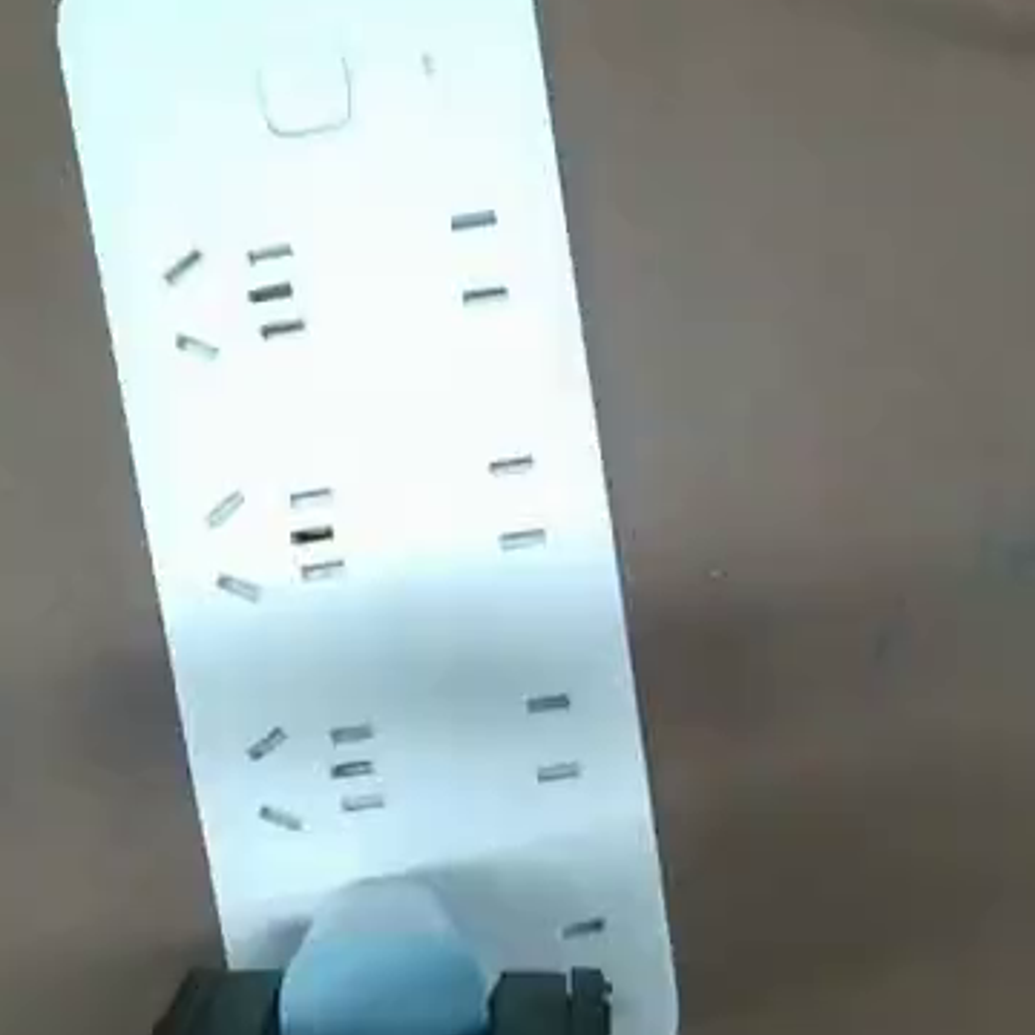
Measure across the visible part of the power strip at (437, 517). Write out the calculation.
Physical size ~ 8.0 cm
Opposite edges: (154, 559), (609, 492)
Size in pixels = sqrt((609 - 154)**2 + (559 - 492)**2) = 460 px
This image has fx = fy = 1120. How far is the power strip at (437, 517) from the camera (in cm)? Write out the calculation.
Distance from the camera = focal length * physical size / size in pixels = 1120 * 8.0 / 460 = 19.5 cm
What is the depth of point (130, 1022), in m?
0.227
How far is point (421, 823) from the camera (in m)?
0.199
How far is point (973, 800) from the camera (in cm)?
22.3
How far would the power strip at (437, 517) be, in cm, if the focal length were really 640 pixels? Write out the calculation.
Distance from the camera = focal length * physical size / size in pixels = 640 * 8.0 / 460 = 11.1 cm
